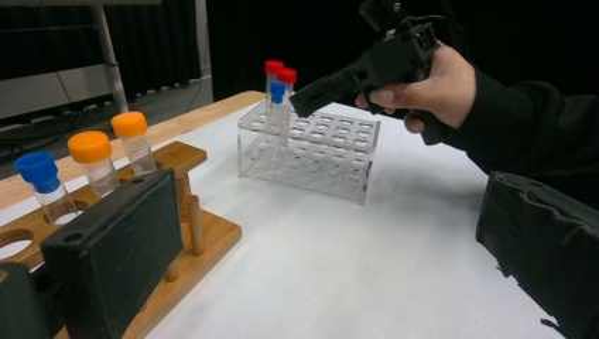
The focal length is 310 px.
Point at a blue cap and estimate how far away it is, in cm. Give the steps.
Position in the image: (36, 165)
Edges: (30, 154), (47, 193)
Span in pixels = √((47 - 30)² + (193 - 154)²) = 43 px
True span ≈ 2.3 cm
Depth = focal length × true span / span in pixels = 310 × 2.3 / 43 = 16.6 cm
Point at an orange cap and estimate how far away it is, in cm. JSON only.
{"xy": [88, 144], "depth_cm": 17.7}
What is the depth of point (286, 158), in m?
0.353
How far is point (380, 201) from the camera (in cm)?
35.8
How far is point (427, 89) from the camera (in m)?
0.264
